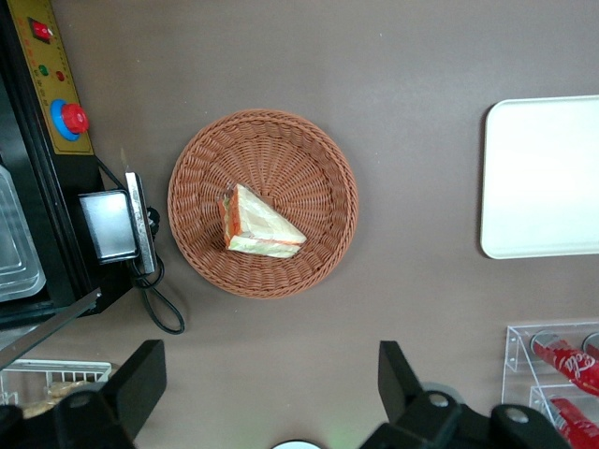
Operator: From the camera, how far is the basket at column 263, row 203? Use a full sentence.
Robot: Relative to the camera, the basket at column 263, row 203 sits at a depth of 55.7cm.
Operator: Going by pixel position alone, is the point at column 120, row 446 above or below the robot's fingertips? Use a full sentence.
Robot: The point at column 120, row 446 appears below the robot's fingertips in the picture.
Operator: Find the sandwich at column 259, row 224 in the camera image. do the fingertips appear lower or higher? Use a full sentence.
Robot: In the camera image, the fingertips appear lower than the sandwich at column 259, row 224.
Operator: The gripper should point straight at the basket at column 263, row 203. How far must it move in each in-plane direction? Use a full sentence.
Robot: In the wrist camera view, aligning the jaws with the basket at column 263, row 203 takes a move of 4.5cm left and 2.6cm up.
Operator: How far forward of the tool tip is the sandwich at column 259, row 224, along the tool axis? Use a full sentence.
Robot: Moving straight along its axis, the tool tip reaches the level of the sandwich at column 259, row 224 after 35.8cm.
